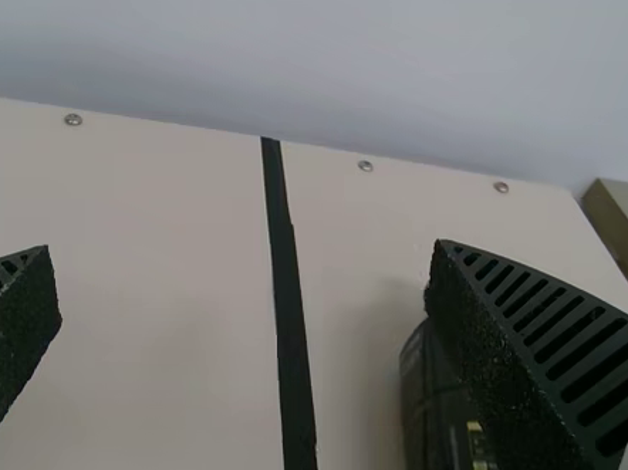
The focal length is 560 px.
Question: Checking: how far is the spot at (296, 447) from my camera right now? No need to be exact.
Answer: Close to 30 centimeters.

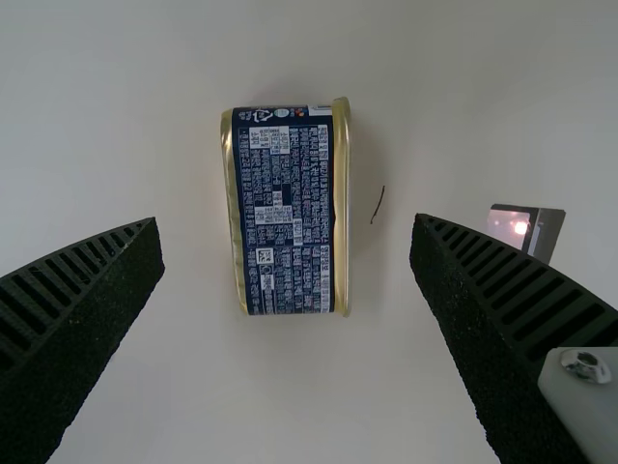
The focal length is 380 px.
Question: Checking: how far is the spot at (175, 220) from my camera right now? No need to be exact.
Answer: Close to 20 centimeters.

